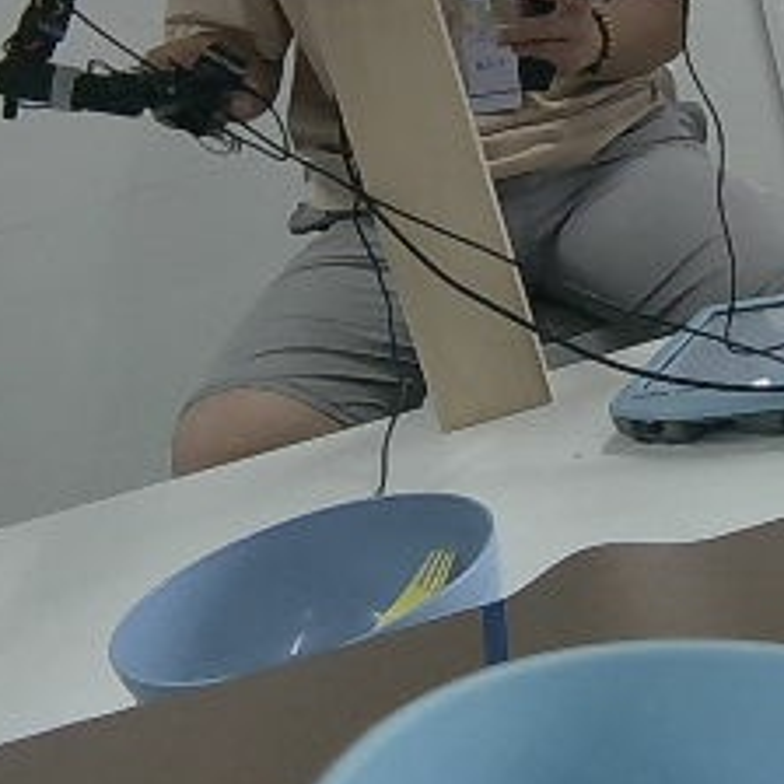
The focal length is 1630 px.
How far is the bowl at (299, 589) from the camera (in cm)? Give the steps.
Real size ≈ 19.5 cm
Edges: (109, 643), (492, 531)
Size in the image = √((492 - 109)² + (643 - 531)²) = 399 px
Distance = focal length · real size / size in the image = 1630 · 19.5 / 399 = 79.7 cm
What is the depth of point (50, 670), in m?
1.045
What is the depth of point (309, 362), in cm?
148.2
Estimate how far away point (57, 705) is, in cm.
98.7
